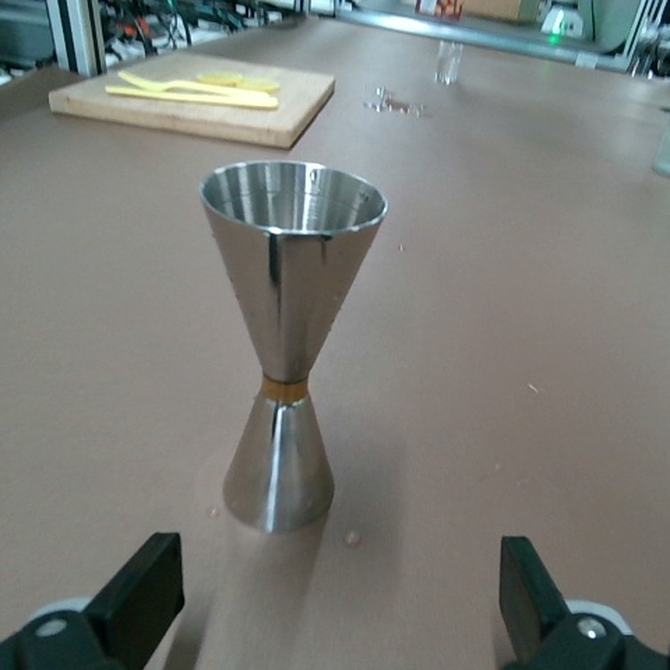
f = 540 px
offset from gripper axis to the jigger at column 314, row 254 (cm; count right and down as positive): -0.4, -8.5
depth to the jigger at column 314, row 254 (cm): 12.6
